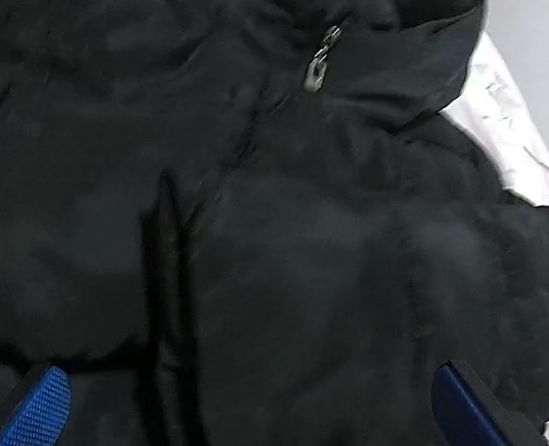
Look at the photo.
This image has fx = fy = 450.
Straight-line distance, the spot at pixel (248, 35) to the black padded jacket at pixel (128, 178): 14 centimetres.
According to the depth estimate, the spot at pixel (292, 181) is 18 centimetres from the camera.
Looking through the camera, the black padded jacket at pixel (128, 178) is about 14 centimetres away.
